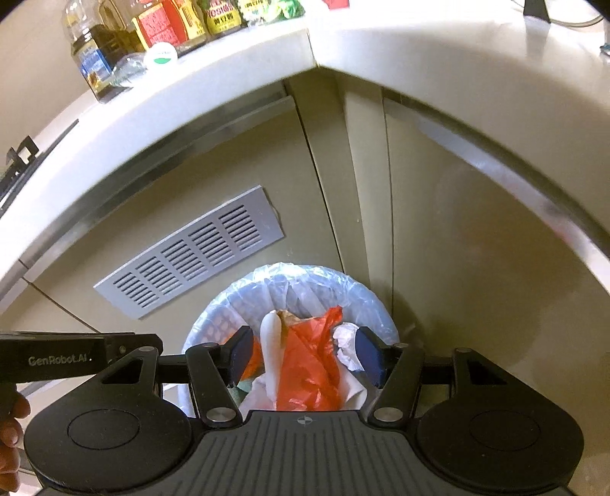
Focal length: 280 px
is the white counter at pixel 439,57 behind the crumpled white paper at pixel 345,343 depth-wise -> No.
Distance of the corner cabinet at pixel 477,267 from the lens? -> 17.5 centimeters.
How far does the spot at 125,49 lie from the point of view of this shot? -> 32.0 centimeters.
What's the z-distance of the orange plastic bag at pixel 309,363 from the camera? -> 27.7 centimeters.
